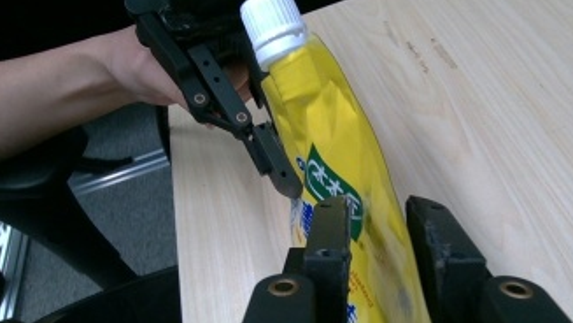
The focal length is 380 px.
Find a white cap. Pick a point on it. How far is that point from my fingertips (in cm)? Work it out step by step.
Where the fingertips would meet: at (369, 220), depth ≈ 11.2 cm
White cap: at (270, 16), depth ≈ 13.4 cm
Forward = object depth − fingertip depth = 13.4 − 11.2 = 2.2 cm
Right of the fingertips ≈ -3.3 cm
Down from the fingertips ≈ -7.1 cm
Total distance = √(forward² + right² + down²) = √(2.2² + (-3.3)² + (-7.1)²) = 8.1 cm
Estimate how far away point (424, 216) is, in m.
0.094
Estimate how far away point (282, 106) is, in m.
0.132
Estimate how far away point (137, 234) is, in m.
1.125
